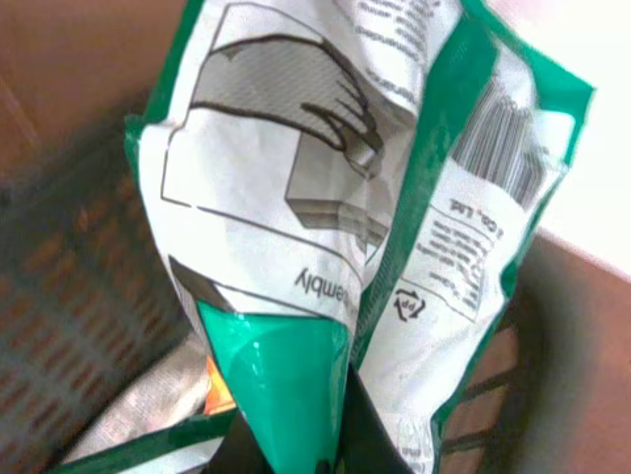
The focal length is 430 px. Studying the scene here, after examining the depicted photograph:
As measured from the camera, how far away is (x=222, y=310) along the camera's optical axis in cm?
7.4

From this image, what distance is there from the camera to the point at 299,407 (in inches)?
2.81

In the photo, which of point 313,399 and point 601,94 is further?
point 601,94

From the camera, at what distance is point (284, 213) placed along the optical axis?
79mm

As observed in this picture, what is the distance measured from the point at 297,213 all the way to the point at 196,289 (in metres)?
0.02

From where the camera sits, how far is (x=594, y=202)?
0.56 metres

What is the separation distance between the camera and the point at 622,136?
49.3 cm

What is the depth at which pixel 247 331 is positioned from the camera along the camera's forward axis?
7.3cm

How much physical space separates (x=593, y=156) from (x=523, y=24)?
0.18m

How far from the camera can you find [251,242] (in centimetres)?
7.5

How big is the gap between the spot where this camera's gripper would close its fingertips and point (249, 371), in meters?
0.03

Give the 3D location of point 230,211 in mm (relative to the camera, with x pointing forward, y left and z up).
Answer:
(75, 15, 5)

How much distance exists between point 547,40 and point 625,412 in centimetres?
41.8

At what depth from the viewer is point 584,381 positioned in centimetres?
47.8

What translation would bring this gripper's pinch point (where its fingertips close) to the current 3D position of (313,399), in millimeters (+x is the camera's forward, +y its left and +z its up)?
(-23, -1, 6)

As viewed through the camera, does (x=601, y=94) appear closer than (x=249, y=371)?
No

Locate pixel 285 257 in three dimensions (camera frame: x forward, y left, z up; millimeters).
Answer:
(77, 5, -4)

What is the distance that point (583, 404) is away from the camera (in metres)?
0.46

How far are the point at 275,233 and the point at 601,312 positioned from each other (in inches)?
23.04

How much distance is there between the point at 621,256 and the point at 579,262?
0.229ft

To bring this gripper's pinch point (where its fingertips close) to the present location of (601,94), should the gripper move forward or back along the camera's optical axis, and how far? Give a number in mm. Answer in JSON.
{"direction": "forward", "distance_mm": 382}

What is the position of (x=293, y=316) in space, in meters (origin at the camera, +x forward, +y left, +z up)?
(0.075, 0.004, -0.014)
